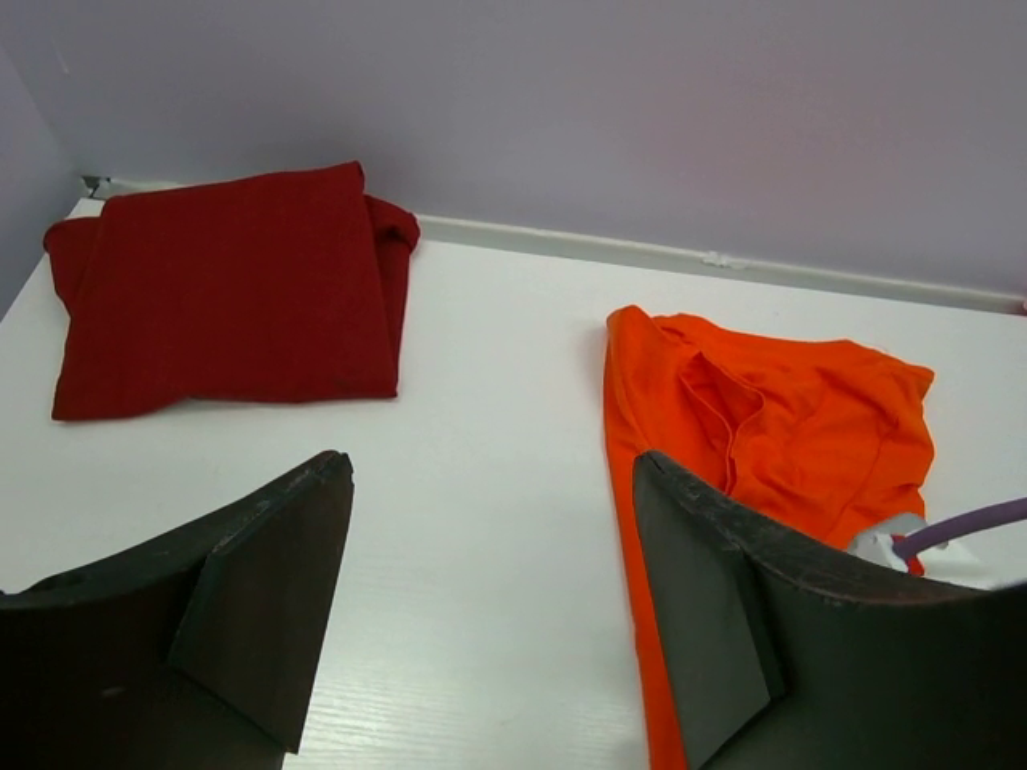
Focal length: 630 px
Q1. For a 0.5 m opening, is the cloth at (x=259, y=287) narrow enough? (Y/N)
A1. Y

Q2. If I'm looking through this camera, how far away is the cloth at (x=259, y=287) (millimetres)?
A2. 488 mm

